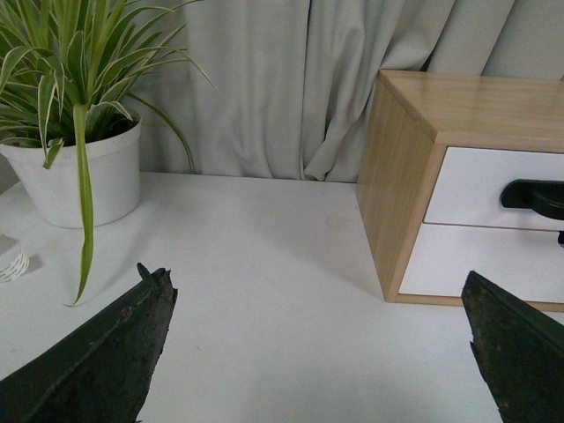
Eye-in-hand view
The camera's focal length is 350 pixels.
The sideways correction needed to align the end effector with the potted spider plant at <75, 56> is 9 in left.
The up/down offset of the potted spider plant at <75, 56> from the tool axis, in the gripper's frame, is 1 in up.
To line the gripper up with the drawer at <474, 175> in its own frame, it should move 6 in right and 2 in down.
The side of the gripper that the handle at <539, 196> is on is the right.
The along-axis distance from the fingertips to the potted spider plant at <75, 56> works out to 13 in.
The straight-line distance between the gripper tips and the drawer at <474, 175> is 11 in.
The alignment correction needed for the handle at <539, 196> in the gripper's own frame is 8 in right and 3 in down.
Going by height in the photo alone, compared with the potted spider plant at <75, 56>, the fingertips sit lower.
